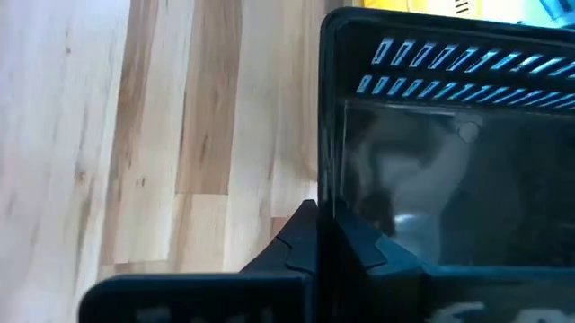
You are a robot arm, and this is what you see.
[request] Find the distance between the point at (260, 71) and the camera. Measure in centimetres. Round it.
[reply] 27 cm
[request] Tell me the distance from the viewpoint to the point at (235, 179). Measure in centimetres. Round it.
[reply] 25 cm
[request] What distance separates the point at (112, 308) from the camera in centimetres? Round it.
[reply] 4 cm
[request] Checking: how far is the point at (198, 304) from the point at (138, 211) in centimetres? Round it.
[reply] 20 cm
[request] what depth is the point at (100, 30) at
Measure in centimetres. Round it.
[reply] 19 cm
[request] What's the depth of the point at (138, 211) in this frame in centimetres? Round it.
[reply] 21 cm
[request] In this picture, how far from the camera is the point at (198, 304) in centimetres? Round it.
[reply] 4 cm
